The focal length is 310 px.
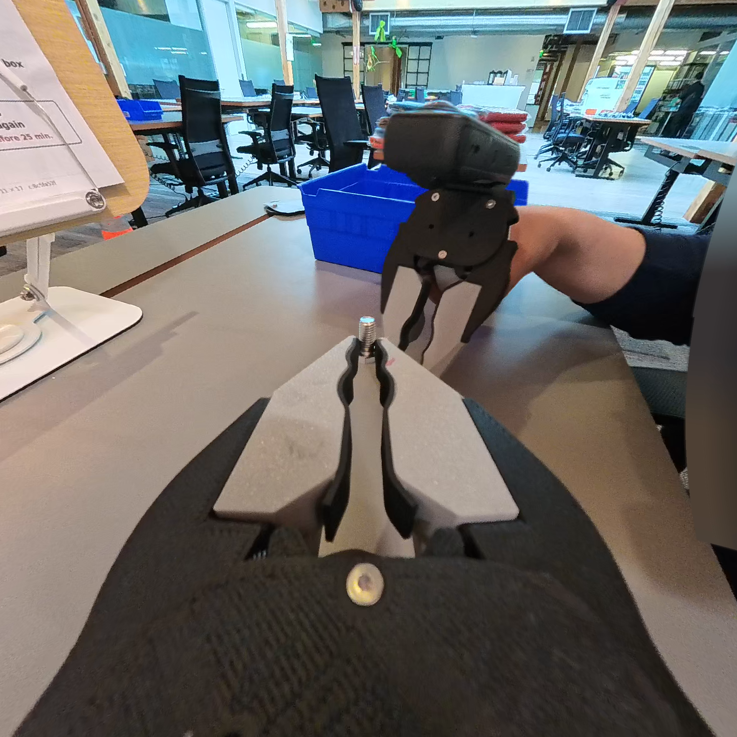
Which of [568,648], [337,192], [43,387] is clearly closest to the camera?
[568,648]

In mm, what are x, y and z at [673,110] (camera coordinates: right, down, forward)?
(4705, -3977, 4771)

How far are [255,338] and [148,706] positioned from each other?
31.1 centimetres

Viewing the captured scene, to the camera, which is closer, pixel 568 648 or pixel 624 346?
pixel 568 648

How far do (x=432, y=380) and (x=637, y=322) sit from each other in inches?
14.24

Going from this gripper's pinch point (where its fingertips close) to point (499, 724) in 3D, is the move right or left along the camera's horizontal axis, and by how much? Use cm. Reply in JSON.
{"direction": "right", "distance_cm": 1.6}

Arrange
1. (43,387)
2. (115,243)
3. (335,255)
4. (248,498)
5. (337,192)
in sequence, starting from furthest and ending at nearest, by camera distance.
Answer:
1. (115,243)
2. (335,255)
3. (337,192)
4. (43,387)
5. (248,498)

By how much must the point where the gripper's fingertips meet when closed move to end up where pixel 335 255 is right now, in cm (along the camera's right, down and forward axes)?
(-4.8, -15.4, 30.6)

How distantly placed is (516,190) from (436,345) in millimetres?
363

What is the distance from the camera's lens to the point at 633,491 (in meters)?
0.210

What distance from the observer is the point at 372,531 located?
18.6 centimetres

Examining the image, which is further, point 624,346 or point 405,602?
point 624,346

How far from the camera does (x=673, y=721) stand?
40mm

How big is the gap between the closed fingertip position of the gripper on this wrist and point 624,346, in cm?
191.5

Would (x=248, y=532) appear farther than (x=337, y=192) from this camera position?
No

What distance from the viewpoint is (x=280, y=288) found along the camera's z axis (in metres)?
0.410

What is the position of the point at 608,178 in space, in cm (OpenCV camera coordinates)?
(370.9, -293.2, 477.6)

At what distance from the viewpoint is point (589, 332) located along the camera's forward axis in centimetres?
35.4

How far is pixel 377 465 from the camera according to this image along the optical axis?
0.219 meters

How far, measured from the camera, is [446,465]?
7.4 centimetres

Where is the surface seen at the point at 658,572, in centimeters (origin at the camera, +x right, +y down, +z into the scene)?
(16.3, 11.5, 17.4)

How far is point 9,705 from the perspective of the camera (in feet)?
0.427

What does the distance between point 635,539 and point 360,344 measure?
0.676ft

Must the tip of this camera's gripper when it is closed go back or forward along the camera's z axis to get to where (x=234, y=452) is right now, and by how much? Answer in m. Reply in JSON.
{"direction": "back", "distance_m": 0.075}

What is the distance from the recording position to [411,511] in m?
0.070

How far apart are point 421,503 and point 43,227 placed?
0.337m

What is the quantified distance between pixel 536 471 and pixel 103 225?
6.990ft
